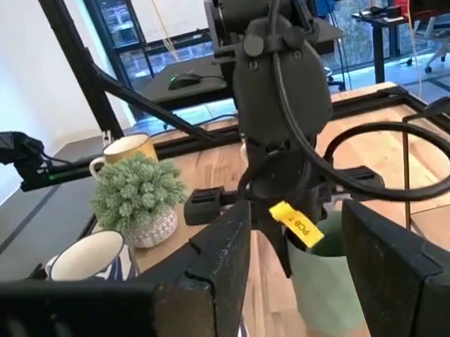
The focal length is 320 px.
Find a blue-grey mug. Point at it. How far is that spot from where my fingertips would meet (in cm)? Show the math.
Where the fingertips would meet: pixel (299, 213), depth ≈ 10.9 cm
Blue-grey mug: pixel (97, 258), depth ≈ 39.7 cm
Forward = object depth - fingertip depth = 39.7 - 10.9 = 28.8 cm
Right of the fingertips ≈ -22.2 cm
Down from the fingertips ≈ 10.6 cm
Distance = √(forward² + right² + down²) = √(28.8² + (-22.2)² + 10.6²) = 37.9 cm
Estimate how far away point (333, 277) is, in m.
0.284
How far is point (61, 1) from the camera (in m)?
0.659
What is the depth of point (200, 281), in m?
0.056
